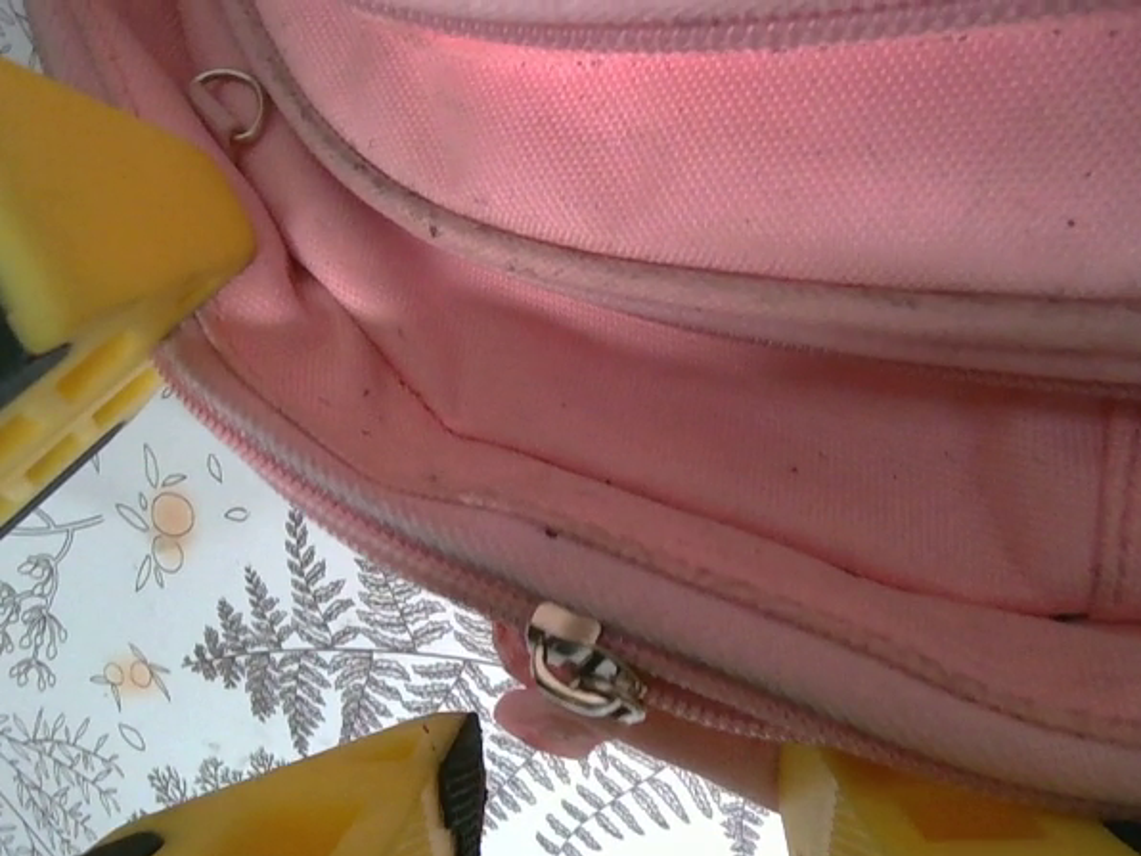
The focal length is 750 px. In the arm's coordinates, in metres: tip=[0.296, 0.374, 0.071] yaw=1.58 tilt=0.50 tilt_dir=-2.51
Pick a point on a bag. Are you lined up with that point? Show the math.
Bag: pixel (780, 502)
Going straight down, the gripper lands at: (627, 743)
Offset right in the picture ≈ 0.019 m
Offset up in the picture ≈ 0.031 m
Picture right, in the arm's axes = (cos(yaw), sin(yaw)) = (cos(1.58), sin(1.58)) = (-0.009, 1.000)
Picture up, in the arm's axes = (-sin(yaw), cos(yaw)) = (-1.000, -0.009)
Move = offset right × picture right + offset up × picture up = 0.019 × (-0.009, 1.000) + 0.031 × (-1.000, -0.009) = (-0.031, 0.019) m
Target = tip + move = (0.296, 0.374) + (-0.031, 0.019) = (0.265, 0.393) m
Distance to move = √((-0.031)² + 0.019²) = 0.036 m
Lined up (within 0.02 m)? 0.036 ≥ 0.02, so no
